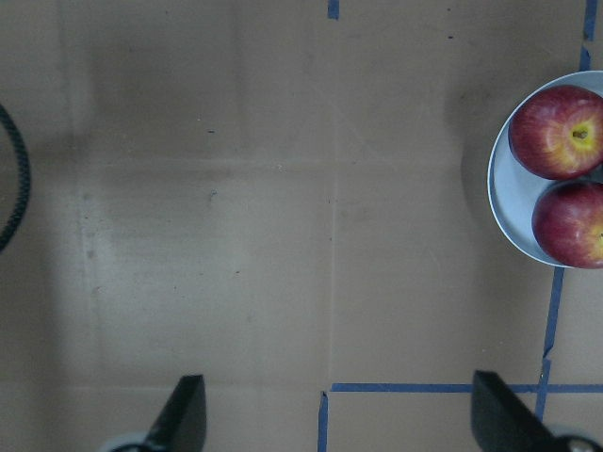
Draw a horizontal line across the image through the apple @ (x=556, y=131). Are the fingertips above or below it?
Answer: Below
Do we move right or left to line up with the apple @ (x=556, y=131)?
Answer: Right
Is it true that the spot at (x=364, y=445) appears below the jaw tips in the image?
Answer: Yes
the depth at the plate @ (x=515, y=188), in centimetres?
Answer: 41.3 centimeters
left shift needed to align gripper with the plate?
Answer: No
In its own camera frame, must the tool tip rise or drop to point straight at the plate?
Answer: Up
